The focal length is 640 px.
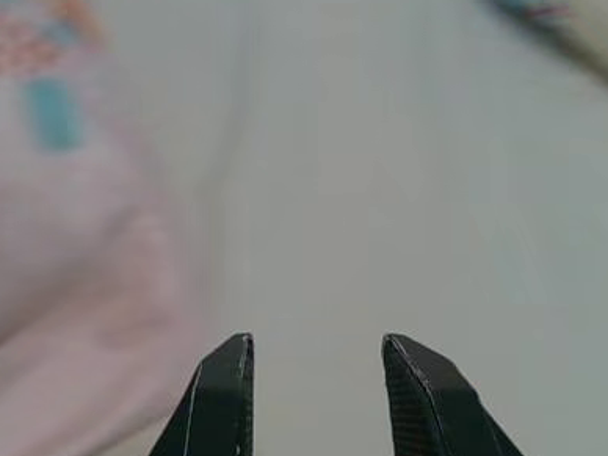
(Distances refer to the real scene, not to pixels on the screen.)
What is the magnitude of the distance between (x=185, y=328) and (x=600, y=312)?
10.23 inches

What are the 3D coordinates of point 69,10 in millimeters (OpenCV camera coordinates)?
(-131, -121, 356)

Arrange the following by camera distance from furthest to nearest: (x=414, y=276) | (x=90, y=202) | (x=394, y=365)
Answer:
1. (x=414, y=276)
2. (x=90, y=202)
3. (x=394, y=365)

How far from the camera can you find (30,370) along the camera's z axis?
32.7 cm

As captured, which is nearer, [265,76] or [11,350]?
[11,350]

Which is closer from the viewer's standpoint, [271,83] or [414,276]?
[414,276]

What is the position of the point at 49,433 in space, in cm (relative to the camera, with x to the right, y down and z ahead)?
(-13.1, 10.5, 31.4)

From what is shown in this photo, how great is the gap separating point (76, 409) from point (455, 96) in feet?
1.193

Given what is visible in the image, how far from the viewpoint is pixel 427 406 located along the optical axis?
0.085 metres

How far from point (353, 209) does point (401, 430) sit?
1.111ft

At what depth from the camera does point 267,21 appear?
539 millimetres

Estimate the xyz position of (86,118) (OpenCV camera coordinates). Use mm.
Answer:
(-107, -53, 312)

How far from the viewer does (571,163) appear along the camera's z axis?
0.485 metres

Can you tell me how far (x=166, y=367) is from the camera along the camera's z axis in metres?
0.336

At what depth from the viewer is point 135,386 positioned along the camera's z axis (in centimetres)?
32.9

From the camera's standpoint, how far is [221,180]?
0.432 metres

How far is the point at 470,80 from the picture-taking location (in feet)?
1.733

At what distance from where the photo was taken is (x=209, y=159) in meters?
0.443

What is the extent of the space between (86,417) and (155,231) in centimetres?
10.4

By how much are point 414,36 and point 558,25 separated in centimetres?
12.1

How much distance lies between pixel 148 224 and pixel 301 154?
15.9cm

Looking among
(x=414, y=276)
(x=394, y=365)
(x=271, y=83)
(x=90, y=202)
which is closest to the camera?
(x=394, y=365)

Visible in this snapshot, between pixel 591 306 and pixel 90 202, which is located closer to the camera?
pixel 90 202
